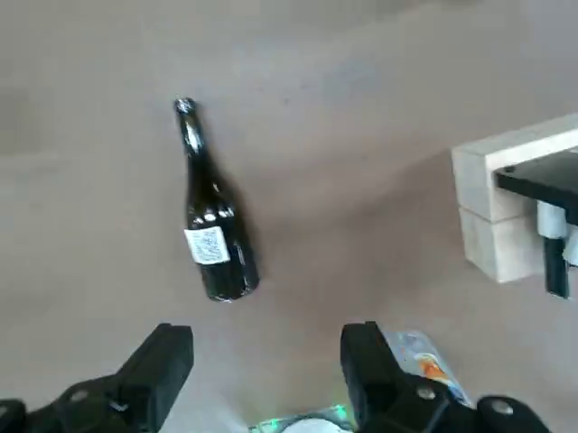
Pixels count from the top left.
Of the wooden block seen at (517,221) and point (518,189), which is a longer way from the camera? The wooden block seen at (517,221)
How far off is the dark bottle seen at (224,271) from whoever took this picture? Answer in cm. 50.3 cm
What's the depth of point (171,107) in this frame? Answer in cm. 51.5 cm
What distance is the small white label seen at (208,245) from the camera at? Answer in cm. 49.0 cm
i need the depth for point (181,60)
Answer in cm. 49.7 cm
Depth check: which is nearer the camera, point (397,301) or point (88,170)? Point (88,170)
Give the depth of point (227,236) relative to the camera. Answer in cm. 49.7 cm
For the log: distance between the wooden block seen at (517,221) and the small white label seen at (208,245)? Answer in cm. 43.7 cm
